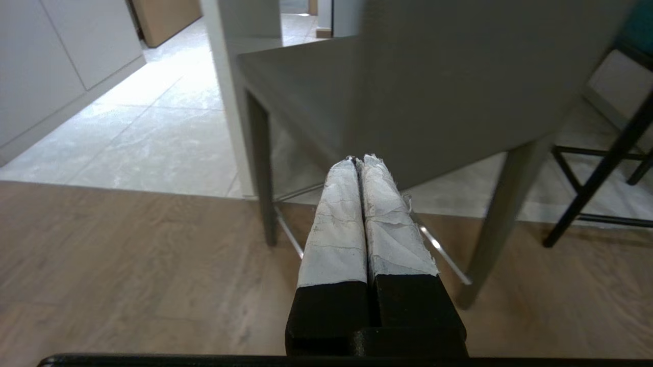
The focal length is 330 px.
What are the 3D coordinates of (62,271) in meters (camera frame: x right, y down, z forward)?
(-0.729, 0.231, 0.910)

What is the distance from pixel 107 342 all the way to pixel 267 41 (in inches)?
39.37

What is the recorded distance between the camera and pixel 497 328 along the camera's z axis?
31.39 inches

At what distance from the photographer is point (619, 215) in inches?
42.19

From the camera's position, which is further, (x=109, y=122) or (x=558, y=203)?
(x=109, y=122)

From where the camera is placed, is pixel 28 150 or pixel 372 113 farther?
pixel 28 150

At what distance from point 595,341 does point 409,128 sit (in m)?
0.82

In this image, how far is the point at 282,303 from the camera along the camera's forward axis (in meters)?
0.84

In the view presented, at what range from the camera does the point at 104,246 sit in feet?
3.18

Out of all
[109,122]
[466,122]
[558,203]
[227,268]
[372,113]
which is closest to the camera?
[372,113]

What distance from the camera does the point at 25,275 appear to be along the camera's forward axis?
2.968ft

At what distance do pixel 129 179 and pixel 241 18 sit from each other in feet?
2.33

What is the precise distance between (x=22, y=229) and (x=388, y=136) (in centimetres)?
124.0

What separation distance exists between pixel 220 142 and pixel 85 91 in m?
0.80

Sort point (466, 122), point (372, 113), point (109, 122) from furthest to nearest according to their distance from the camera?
point (109, 122)
point (466, 122)
point (372, 113)

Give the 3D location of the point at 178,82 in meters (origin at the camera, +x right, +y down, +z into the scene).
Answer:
(-0.813, -0.582, 1.819)

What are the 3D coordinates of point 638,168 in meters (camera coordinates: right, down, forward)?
(1.083, -0.068, 1.139)

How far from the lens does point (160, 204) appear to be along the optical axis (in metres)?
1.10

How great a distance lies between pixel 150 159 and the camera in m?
1.28

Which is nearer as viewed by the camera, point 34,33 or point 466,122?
point 466,122

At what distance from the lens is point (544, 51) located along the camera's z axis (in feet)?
1.13

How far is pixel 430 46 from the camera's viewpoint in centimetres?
26.9

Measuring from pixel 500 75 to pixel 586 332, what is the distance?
0.79 metres
